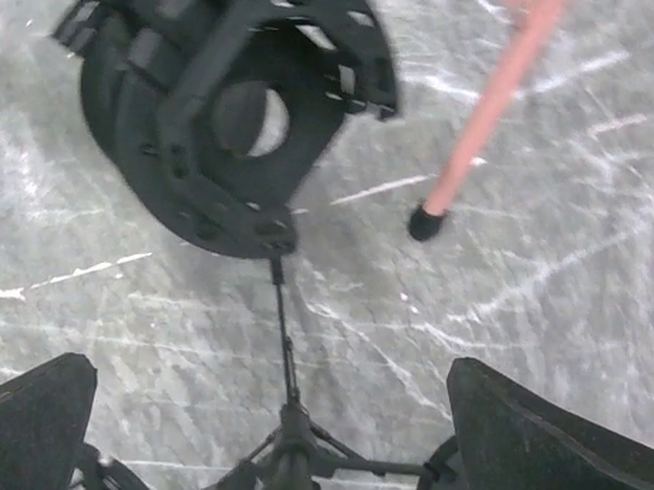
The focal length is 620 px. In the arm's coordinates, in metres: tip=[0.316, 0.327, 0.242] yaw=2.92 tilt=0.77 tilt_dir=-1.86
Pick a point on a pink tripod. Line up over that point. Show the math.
Pink tripod: pixel (533, 10)
Spot straight below the gripper: (259, 282)
Error right in the picture ≈ 0.109 m
Error up in the picture ≈ 0.122 m
Picture right, in the arm's axes = (cos(yaw), sin(yaw)) = (cos(2.92), sin(2.92)) = (-0.976, 0.220)
Picture up, in the arm's axes = (-sin(yaw), cos(yaw)) = (-0.220, -0.976)
Move = error right × picture right + error up × picture up = 0.109 × (-0.976, 0.220) + 0.122 × (-0.220, -0.976) = (-0.133, -0.095) m
Target = tip + move = (0.316, 0.327) + (-0.133, -0.095) = (0.183, 0.232) m
Distance to move = √((-0.133)² + (-0.095)²) = 0.163 m
Lined up already (within 0.02 m)? 0.163 ≥ 0.02, so no
